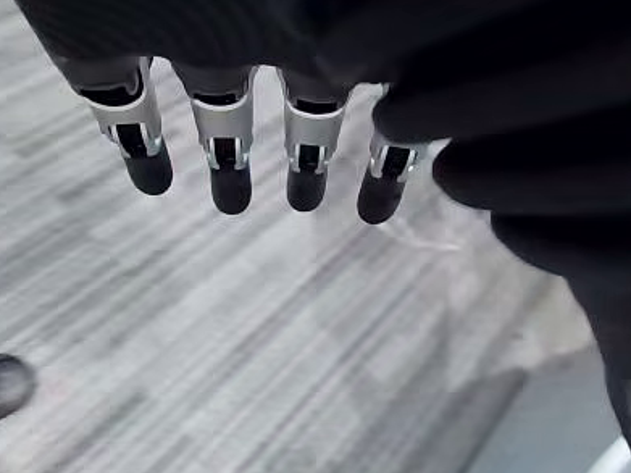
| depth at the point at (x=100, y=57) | 91 mm |
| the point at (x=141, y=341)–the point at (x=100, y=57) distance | 479 mm |
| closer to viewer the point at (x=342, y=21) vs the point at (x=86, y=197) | The point at (x=342, y=21) |
